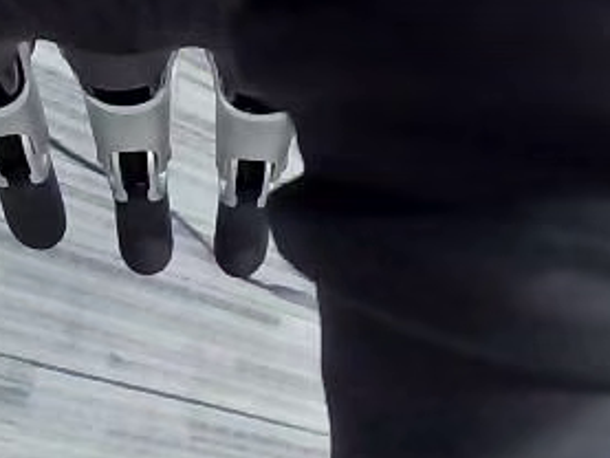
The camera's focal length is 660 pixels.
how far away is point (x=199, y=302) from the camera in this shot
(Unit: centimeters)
The camera is 66.2 cm from point (x=199, y=302).
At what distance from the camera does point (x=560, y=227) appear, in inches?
2.1 in from the camera.
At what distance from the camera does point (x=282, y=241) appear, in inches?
About 2.7 in from the camera.
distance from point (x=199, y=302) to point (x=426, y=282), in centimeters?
My estimate is 62.2 cm.
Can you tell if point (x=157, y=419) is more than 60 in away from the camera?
No
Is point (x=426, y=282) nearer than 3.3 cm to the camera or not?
No
